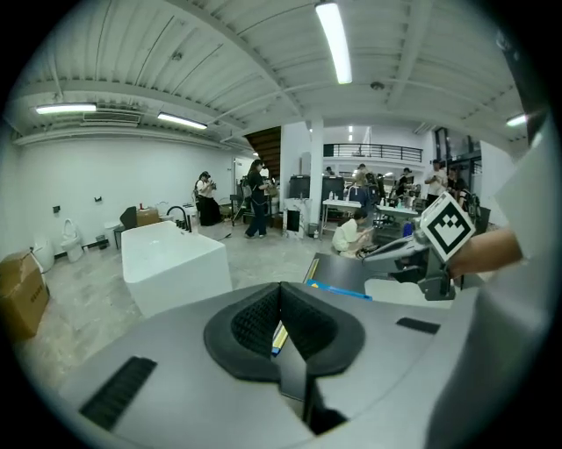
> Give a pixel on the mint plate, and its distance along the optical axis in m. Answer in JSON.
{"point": null, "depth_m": null}
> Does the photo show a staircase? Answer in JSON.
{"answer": true}
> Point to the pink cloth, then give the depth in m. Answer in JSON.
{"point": null, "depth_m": null}
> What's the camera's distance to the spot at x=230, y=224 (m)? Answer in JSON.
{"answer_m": 3.47}
